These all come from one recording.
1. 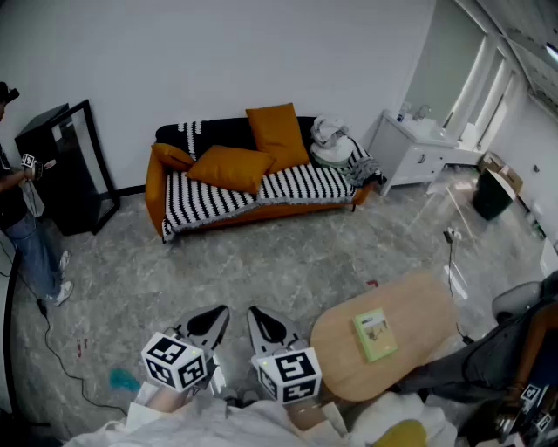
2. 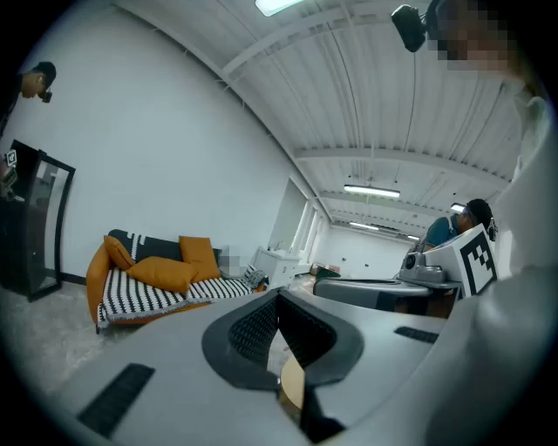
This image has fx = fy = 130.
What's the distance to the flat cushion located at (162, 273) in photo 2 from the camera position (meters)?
about 0.78 m
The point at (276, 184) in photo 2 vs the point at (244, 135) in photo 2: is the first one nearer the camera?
nope
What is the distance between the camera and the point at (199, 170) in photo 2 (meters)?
about 1.34 m
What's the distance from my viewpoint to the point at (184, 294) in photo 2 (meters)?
about 0.87 m
